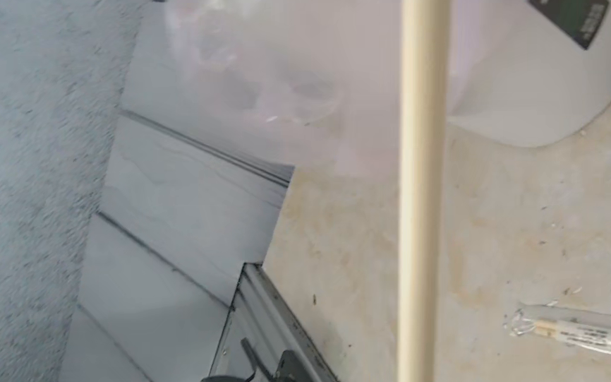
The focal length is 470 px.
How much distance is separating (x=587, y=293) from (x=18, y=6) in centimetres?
59.2

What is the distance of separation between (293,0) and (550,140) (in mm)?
212

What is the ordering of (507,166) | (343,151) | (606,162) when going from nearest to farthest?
1. (343,151)
2. (606,162)
3. (507,166)

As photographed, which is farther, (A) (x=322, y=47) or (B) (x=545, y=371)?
(B) (x=545, y=371)

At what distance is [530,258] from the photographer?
31.1 cm

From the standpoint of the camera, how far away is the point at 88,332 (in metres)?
0.709

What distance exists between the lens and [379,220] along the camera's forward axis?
0.482 metres

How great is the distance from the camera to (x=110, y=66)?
61.4 centimetres

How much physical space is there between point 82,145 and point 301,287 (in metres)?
0.294

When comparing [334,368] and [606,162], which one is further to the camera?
[334,368]

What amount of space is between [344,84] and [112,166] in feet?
1.626

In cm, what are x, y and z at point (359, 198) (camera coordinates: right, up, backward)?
(6.3, -1.0, -52.3)

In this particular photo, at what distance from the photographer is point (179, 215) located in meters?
0.699

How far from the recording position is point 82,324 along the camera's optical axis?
70.3 centimetres

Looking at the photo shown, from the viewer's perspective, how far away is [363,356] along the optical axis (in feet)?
1.515

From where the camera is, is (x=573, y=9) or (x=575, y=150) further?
(x=575, y=150)

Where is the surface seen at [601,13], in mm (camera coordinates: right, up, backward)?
(161, 91, -236)

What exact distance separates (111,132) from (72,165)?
2.20 inches

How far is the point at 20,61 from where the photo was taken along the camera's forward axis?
1.924 ft

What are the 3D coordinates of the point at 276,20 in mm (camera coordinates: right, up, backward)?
(-9, 62, -202)

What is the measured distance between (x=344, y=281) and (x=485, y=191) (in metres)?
0.208

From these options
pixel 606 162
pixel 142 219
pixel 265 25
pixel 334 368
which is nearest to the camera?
pixel 265 25

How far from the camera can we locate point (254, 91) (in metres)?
0.243
